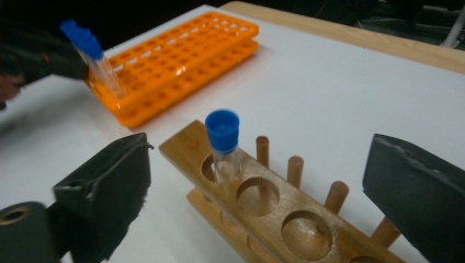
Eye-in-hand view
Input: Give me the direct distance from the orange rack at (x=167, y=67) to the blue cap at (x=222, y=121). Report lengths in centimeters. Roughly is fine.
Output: Approx. 23 centimeters
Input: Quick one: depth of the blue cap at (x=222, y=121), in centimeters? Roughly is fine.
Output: Approx. 12 centimeters
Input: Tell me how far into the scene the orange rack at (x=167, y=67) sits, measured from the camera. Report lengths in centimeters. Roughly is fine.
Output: Approx. 31 centimeters
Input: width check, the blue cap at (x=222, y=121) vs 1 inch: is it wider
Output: Nope
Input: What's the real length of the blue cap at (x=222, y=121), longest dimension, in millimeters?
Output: Approx. 21 millimeters
